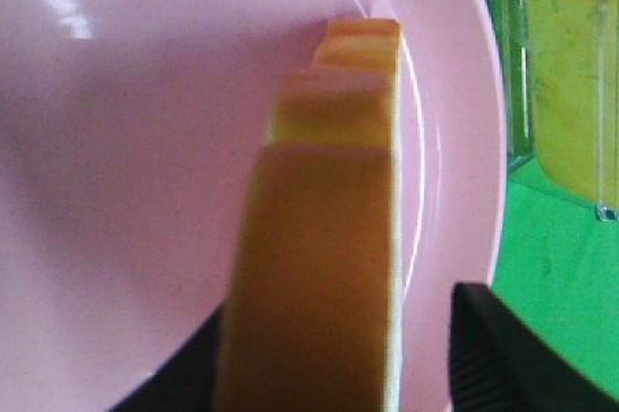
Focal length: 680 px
(1) If the green cloth near 615,294 were knocked straight sideways toward the farther of the photo's left and right edges, which edge would it head for, left or right?
Solution: left
(2) Would panning the wrist camera slightly left bring the plate near 118,7 nearer the image centre?
Solution: yes
